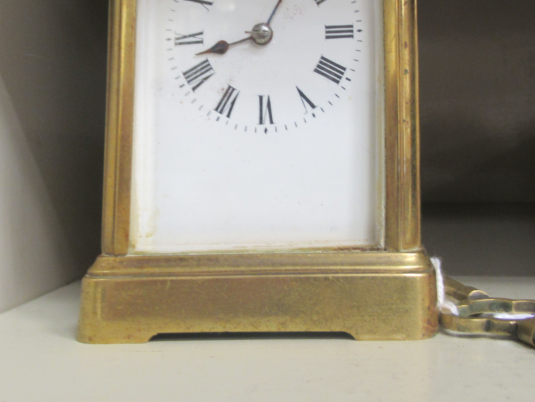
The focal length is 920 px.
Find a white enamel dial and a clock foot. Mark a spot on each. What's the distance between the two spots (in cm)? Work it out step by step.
White enamel dial: at (271, 84), depth ≈ 21.6 cm
Clock foot: at (260, 296), depth ≈ 20.2 cm
Difference in the image plane ≈ 4.6 cm
Depth difference = 21.6 − 20.2 = 1.4 cm
Distance = √(difference in the image plane² + depth difference²) = √(4.6² + 1.4²) = 4.8 cm
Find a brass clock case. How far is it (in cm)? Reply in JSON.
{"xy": [269, 276], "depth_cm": 20.3}
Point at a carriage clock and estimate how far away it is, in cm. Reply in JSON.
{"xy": [262, 91], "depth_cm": 21.6}
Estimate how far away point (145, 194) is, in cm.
21.4
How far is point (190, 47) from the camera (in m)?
0.217
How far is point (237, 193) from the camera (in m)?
0.214
